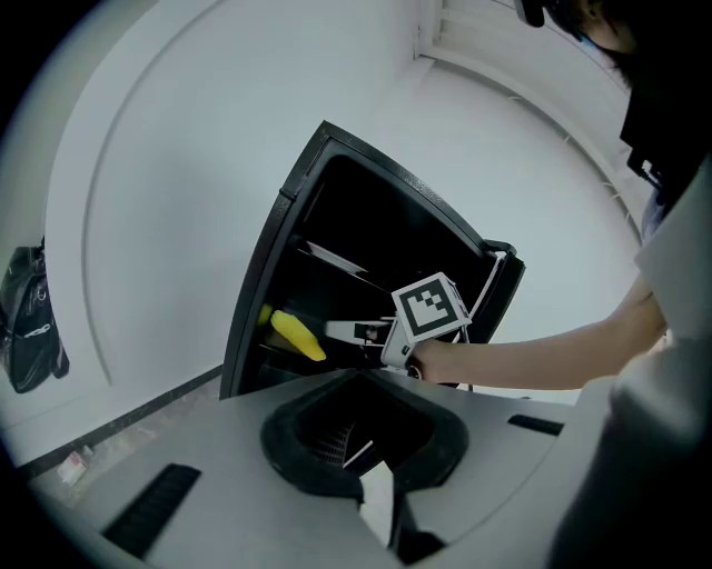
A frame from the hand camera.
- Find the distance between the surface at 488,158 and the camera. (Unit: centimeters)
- Approximately 66.9 centimeters.
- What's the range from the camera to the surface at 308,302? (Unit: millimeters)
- Approximately 526 millimeters.
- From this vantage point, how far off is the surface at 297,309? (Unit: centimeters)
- Approximately 52.4 centimeters.
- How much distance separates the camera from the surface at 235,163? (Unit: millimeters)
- Approximately 362 millimeters.
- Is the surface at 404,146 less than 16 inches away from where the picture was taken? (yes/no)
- No.
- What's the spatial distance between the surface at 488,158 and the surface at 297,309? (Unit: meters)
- Approximately 1.246 meters.
